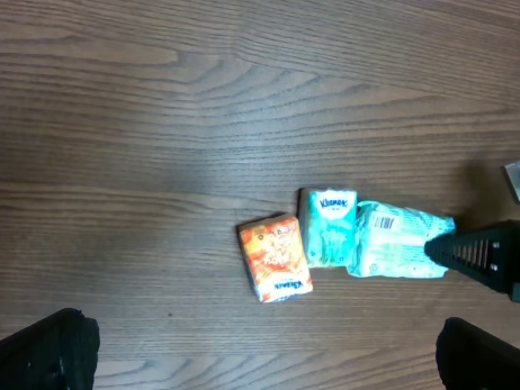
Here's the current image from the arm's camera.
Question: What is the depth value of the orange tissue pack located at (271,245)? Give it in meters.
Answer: Around 0.327 meters.

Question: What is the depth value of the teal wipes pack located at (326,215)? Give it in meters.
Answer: Around 0.337 meters.

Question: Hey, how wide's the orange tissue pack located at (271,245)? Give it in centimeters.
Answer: I'd put it at 5.2 centimeters.

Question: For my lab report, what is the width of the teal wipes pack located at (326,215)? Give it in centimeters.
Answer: Just about 5.1 centimeters.

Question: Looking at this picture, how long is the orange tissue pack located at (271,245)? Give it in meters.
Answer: Looks like 0.076 meters.

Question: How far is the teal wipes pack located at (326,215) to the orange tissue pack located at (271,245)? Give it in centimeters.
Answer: I'd say 5.8 centimeters.

